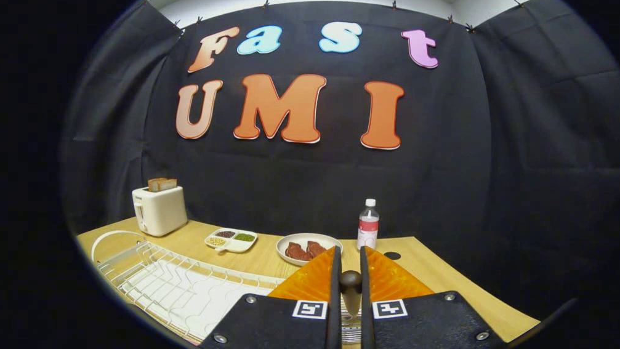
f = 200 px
the table at column 441, row 280 camera range (m): 0.334
depth to the spot at column 279, row 130 (m): 0.722
camera depth of the plate at column 300, row 238 (m): 0.614
the spoon at column 351, row 287 depth (m): 0.099
direct distance the spoon at column 351, row 287–the plate at column 300, row 238 (m): 0.542
the spot at column 300, row 198 distance from the table at column 441, row 280 (m): 0.547
the spot at column 300, row 198 camera range (m): 0.729
